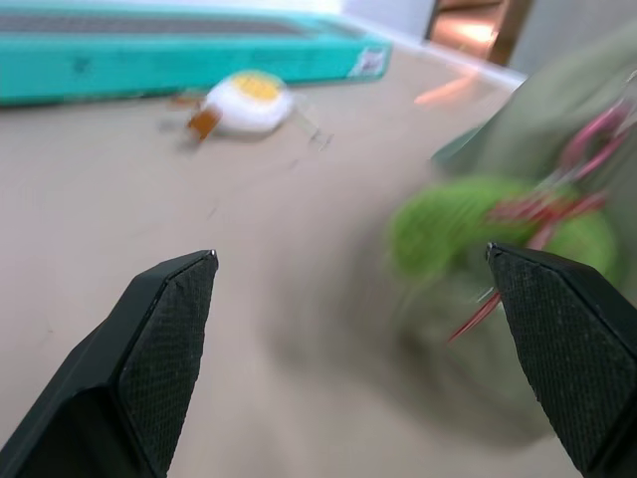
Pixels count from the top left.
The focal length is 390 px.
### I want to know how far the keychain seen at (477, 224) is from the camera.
13.1 centimeters.

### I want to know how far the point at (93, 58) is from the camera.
34.9 centimeters.

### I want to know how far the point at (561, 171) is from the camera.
13.7 centimeters.

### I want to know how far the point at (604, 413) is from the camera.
6.2 centimeters.

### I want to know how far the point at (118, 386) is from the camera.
5.6 centimeters.

